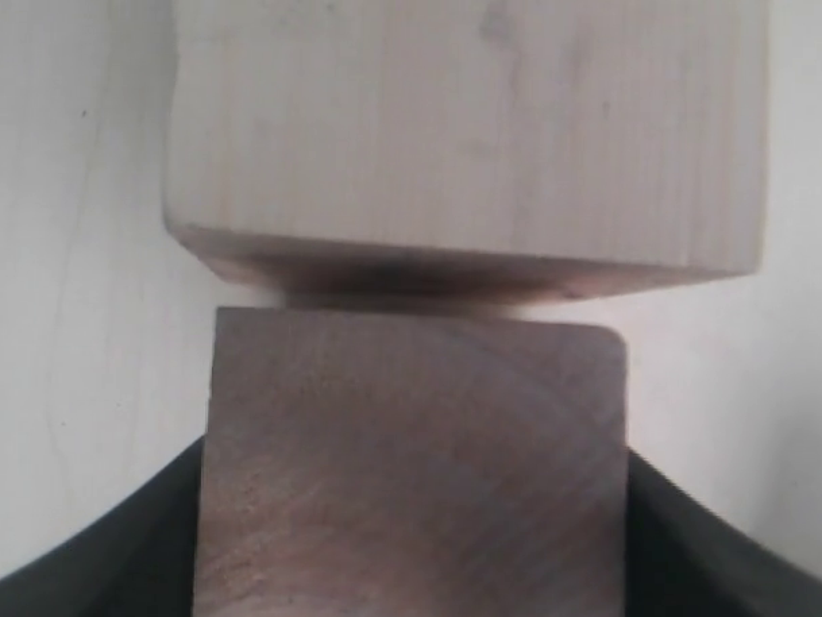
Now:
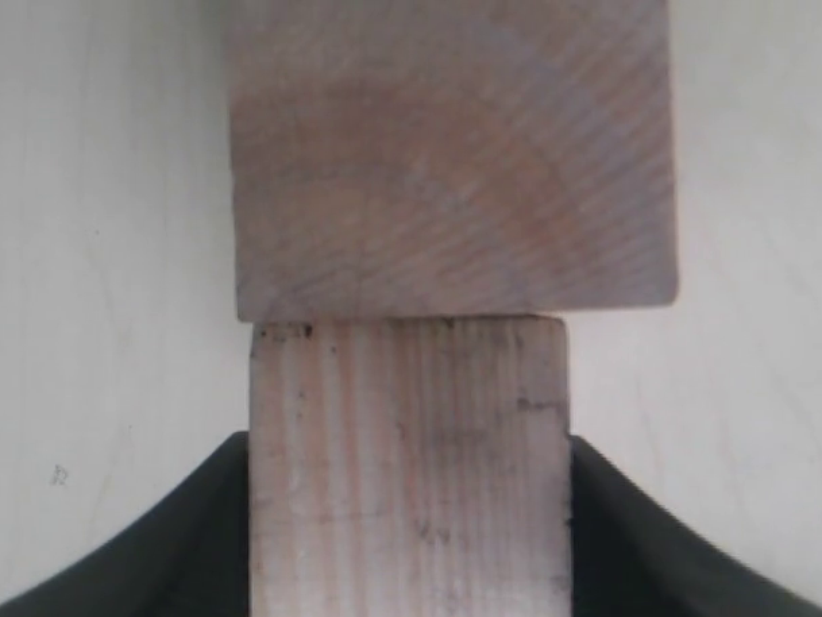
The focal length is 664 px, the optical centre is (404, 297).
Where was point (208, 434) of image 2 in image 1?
hidden
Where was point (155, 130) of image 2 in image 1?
[138, 310]
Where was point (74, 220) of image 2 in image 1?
[46, 396]
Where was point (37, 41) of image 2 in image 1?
[24, 217]
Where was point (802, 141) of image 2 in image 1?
[728, 349]
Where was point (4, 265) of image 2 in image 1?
out of view
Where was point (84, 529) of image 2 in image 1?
out of view
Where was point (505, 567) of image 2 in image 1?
out of view
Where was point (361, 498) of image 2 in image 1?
out of view
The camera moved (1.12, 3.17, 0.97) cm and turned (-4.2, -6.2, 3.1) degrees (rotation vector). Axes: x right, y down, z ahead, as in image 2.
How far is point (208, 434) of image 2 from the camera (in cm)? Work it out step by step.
In image 1: hidden, so can't triangulate
Estimated depth ≈ 15.1 cm
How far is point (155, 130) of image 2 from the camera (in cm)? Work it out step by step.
In image 1: (138, 310)
Lens distortion: small
Without the rotation = (138, 310) rotated by (4.2, 6.2, -3.1) degrees = (218, 274)
Disparity in y = 274 - 130 = 144 px
Pixels from centre = 274 - 297 = -23 px
Depth = (focal length × move down - pixels from centre × move ahead) / disparity = (664 × 3.17 - (-23) × 0.97) / 144 = (2104.88 - (-22.31)) / 144 = 2127.19 / 144 = 14.8 cm
